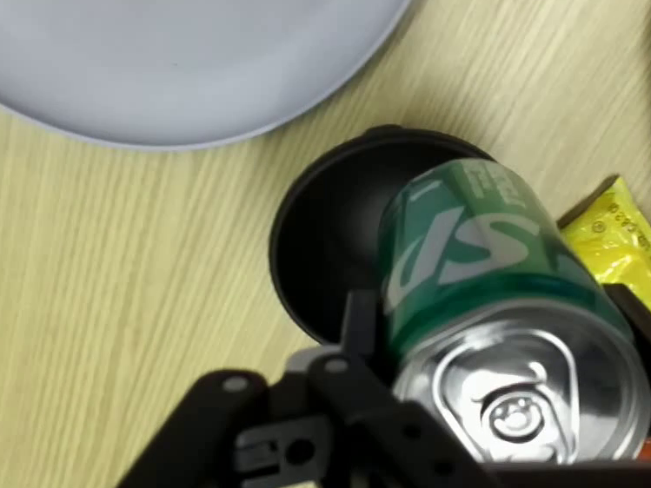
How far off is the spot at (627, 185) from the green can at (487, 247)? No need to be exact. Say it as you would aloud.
Two hundred thirty millimetres
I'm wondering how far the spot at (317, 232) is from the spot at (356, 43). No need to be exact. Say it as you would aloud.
Ninety-six millimetres
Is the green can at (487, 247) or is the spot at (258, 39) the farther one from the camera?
The spot at (258, 39)
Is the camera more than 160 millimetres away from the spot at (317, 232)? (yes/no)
Yes
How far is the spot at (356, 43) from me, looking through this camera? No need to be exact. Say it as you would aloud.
Two hundred ninety-two millimetres
